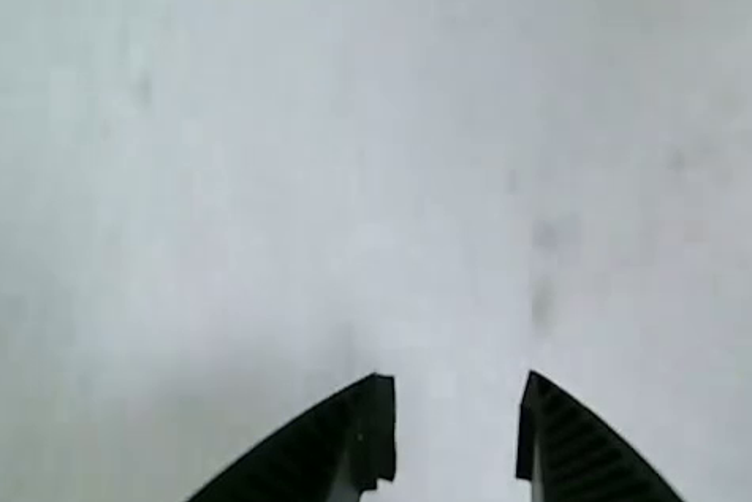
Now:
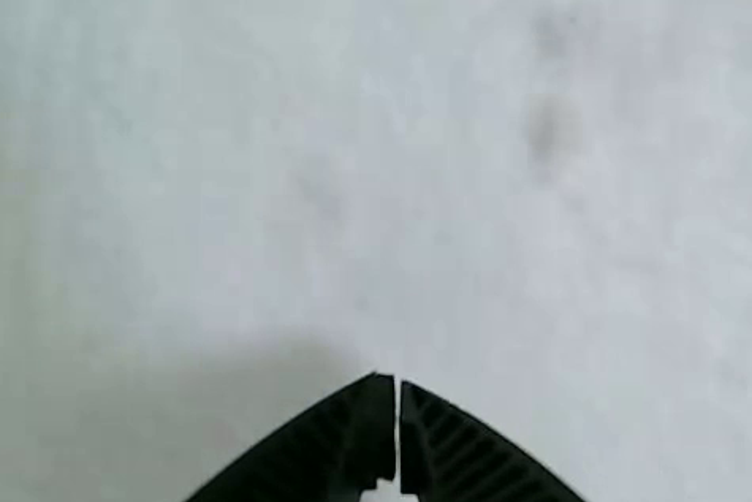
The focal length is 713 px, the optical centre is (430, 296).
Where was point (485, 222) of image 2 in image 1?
[488, 392]
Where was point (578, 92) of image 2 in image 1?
[562, 289]
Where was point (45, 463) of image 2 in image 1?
out of view
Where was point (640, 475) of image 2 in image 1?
out of view
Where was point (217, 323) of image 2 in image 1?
hidden
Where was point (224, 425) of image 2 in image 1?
out of view
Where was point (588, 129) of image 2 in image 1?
[570, 318]
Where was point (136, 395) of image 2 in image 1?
out of view
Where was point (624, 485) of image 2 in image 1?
out of view
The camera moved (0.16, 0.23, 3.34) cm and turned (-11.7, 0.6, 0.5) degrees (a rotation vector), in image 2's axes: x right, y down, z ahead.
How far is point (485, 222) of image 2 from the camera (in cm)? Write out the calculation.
Match in image 1: (488, 392)
Lens distortion: small
Without the rotation = (488, 392) rotated by (11.7, -0.6, -0.5) degrees = (480, 245)
Parallax in y = 245 - 222 = 23 px
Pixels from centre = 245 - 296 = -51 px
Depth = (focal length * move down - pixels from centre * move ahead) / parallax = (713 * 0.23 - (-51) * 3.34) / 23 = (163.99 - (-170.34)) / 23 = 334.33 / 23 = 14.5 cm
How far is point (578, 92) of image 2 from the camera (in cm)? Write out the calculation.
Match in image 1: (562, 289)
Lens distortion: small
Without the rotation = (562, 289) rotated by (11.7, -0.6, -0.5) degrees = (557, 140)
Parallax in y = 140 - 92 = 48 px
Pixels from centre = 140 - 296 = -156 px
Depth = (focal length * move down - pixels from centre * move ahead) / parallax = (713 * 0.23 - (-156) * 3.34) / 48 = (163.99 - (-521.04)) / 48 = 685.03 / 48 = 14.3 cm
